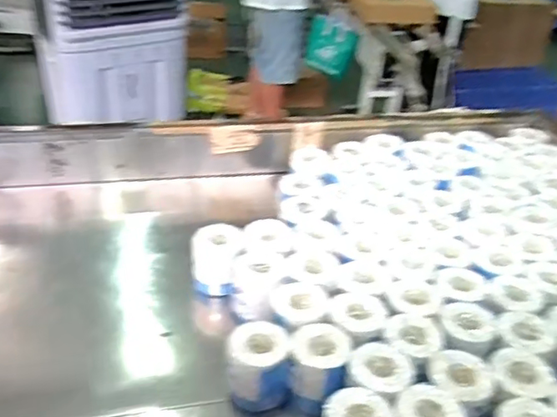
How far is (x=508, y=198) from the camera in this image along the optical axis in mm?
1323

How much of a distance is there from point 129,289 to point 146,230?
164 millimetres

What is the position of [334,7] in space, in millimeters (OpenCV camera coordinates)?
(262, -941, 2705)

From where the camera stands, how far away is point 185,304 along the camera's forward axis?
5.238 ft

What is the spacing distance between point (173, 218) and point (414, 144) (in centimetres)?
67.5

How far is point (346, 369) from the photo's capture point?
2.862 ft

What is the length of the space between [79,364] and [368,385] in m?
0.922

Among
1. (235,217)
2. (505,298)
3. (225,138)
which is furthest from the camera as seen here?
(235,217)

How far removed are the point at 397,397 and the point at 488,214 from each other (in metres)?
0.566

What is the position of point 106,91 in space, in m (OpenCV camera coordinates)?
(-0.836, -0.570, 2.810)

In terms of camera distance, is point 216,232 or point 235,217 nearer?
point 216,232

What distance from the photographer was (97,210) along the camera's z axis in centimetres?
152.8

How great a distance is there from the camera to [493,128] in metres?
1.569

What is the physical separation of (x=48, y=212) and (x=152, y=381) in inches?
20.49

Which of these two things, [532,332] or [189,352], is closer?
[532,332]

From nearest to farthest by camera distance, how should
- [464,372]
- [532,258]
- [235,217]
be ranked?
[464,372], [532,258], [235,217]

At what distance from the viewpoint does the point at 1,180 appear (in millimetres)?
1445

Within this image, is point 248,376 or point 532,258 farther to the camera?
point 532,258

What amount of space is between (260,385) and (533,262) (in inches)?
23.43

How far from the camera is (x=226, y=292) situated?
3.683 feet

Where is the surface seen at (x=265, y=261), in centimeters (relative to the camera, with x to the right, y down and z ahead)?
(-2.5, 10.1, 109.7)

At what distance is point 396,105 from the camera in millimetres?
2592

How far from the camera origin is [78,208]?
1.513 meters
